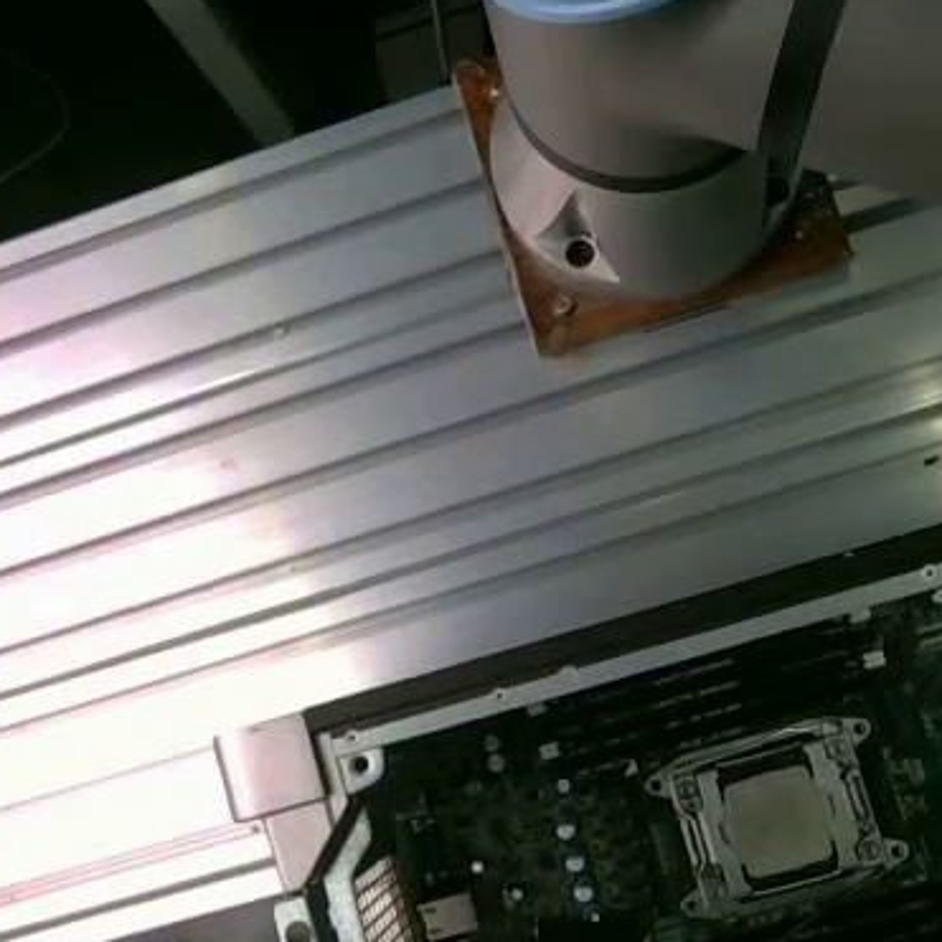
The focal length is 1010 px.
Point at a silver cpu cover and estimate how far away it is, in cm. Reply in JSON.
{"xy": [778, 823], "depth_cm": 44.3}
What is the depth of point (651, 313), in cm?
48.8
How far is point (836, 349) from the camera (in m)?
0.487
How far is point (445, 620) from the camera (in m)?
0.501
